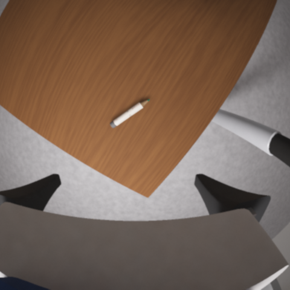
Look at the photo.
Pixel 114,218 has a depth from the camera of 151.1cm.
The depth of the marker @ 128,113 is 33.5cm.
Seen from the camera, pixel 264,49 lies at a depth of 89.2cm.
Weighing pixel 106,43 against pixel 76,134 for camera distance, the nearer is pixel 106,43.
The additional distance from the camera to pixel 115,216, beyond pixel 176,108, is 115.0cm.
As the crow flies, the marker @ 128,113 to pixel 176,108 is 11.8cm.
